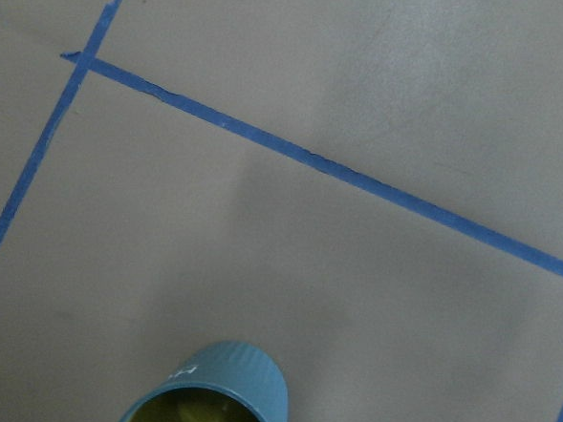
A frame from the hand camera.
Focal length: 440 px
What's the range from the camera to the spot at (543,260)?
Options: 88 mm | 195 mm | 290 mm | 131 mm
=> 290 mm
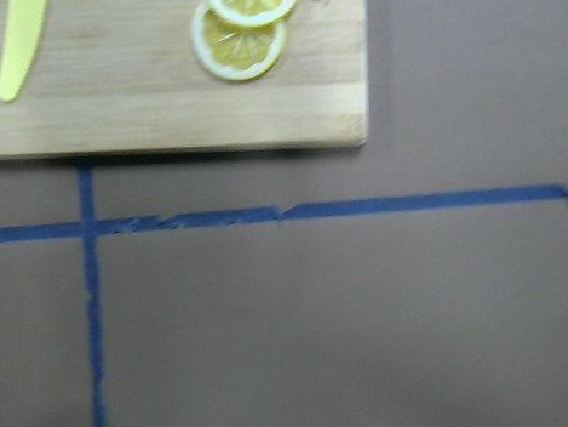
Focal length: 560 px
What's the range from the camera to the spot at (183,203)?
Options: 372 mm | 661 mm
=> 372 mm
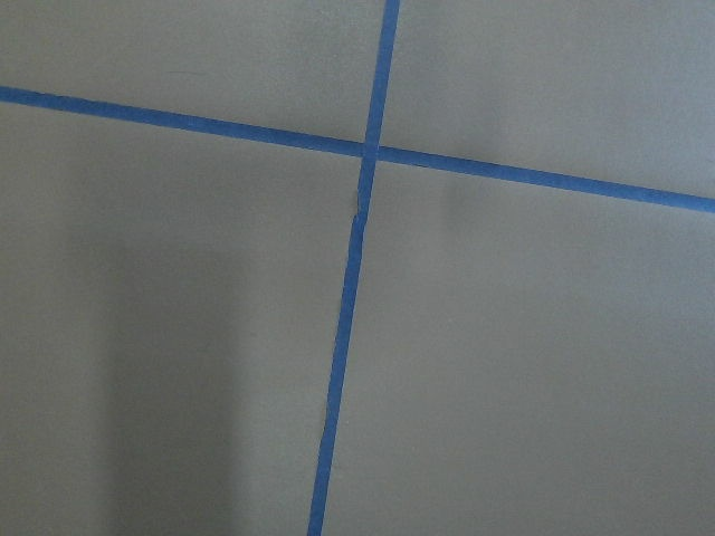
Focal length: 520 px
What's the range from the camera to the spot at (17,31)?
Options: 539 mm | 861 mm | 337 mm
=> 337 mm
